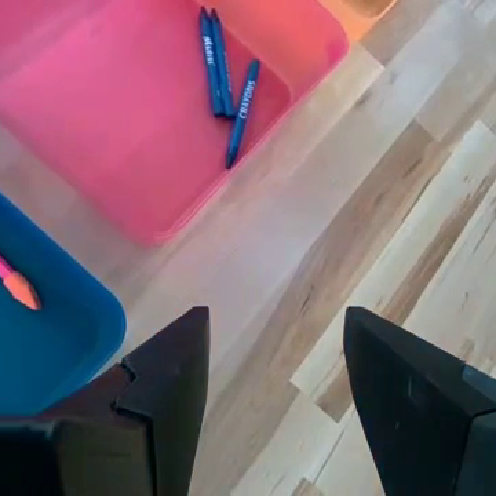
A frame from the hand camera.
From the camera, which is not to the right of the other, the pink pencil at [18, 287] or the blue crayon at [243, 115]?
Answer: The pink pencil
To close the sideways distance to the pink pencil at [18, 287], should the arm shift right or left as seen by the wrist camera?
Answer: Left
Moving your eyes upward from the bottom of the picture, which do you hit first: the pink pencil at [18, 287] or the blue crayon at [243, 115]?
Answer: The pink pencil
Say someone nudges the pink bin at [80, 68] straight away from the middle of the picture. Would it slide right or left?
Answer: Left
If detections are sorted by top-left-origin y in descending order, which comes first, the blue crayon at [243, 115] or the pink pencil at [18, 287]?
Answer: The pink pencil
